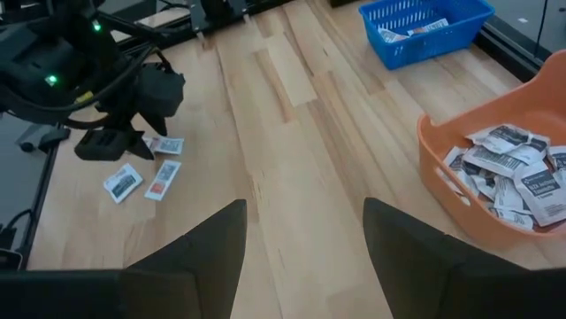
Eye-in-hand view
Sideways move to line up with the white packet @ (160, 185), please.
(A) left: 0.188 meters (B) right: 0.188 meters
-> A
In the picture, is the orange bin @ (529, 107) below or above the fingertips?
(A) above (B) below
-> A
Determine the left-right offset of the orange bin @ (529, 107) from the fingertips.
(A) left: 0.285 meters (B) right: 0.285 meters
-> B
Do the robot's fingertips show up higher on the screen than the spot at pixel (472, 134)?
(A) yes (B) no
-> B
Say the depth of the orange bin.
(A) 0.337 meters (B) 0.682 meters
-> A
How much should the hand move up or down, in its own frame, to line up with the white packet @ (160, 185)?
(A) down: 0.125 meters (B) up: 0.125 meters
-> A
